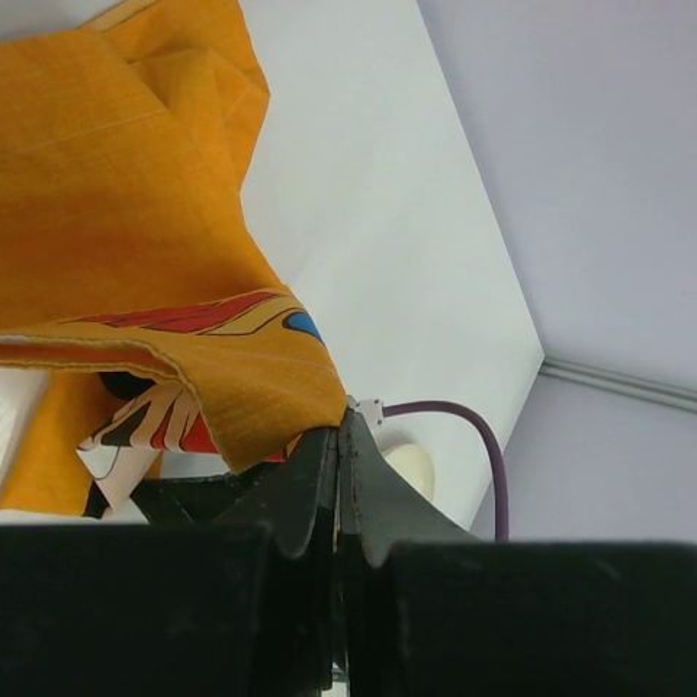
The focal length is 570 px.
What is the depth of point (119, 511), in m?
0.397
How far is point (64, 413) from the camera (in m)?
0.359
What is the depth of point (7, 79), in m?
0.293
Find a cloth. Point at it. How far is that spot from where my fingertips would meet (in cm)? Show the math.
Where the fingertips would meet: pixel (337, 422), depth ≈ 14.9 cm
Cloth: pixel (54, 225), depth ≈ 31.4 cm
Ahead = object depth − fingertip depth = 31.4 − 14.9 = 16.5 cm
Right of the fingertips ≈ -15.7 cm
Down from the fingertips ≈ -8.8 cm
Straight-line distance = √(ahead² + right² + down²) = √(16.5² + (-15.7)² + (-8.8)²) = 24.4 cm
